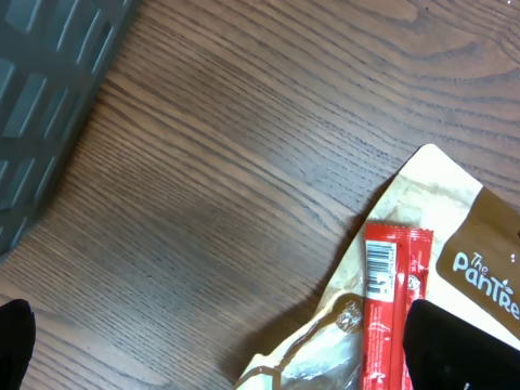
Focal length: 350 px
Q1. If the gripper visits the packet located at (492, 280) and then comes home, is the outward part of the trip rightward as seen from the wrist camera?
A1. yes

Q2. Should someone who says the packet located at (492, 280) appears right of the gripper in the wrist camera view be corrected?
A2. no

